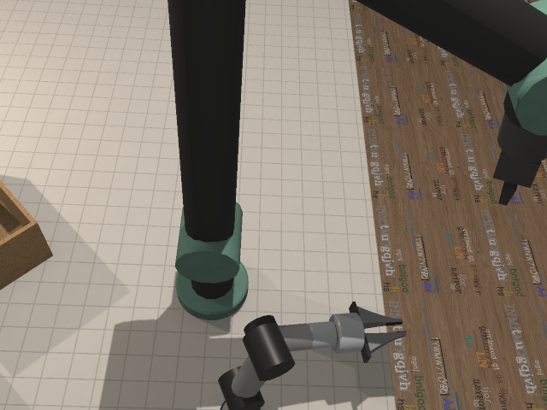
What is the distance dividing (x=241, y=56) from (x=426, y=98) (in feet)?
6.456

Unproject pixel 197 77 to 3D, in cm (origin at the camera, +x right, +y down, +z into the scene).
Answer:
(-8.7, -14.6, 65.4)

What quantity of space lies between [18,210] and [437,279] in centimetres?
136.8

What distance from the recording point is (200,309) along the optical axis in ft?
3.568

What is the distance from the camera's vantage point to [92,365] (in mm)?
1047

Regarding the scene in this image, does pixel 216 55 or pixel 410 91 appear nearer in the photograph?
pixel 216 55

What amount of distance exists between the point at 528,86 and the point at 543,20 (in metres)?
0.070

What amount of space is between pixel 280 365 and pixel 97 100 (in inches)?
37.49

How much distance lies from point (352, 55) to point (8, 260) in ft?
3.420

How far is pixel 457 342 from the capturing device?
1.816 metres

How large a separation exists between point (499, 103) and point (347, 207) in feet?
4.970

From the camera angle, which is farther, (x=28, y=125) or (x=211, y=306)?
(x=28, y=125)

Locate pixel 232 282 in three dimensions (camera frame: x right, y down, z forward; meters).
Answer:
(-0.080, 0.152, 1.122)

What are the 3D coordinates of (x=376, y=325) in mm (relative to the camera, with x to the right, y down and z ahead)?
(176, 206, 973)

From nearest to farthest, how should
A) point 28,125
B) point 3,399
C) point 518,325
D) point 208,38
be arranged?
point 208,38
point 3,399
point 28,125
point 518,325

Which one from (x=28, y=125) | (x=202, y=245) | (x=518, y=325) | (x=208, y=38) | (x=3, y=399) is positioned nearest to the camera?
(x=208, y=38)

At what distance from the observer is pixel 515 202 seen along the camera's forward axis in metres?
2.169

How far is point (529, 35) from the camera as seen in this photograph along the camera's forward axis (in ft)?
1.982

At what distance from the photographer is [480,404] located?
170.4 cm

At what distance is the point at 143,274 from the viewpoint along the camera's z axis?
1.163m

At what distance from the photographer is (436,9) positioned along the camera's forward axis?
1.873 ft

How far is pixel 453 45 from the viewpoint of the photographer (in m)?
0.608
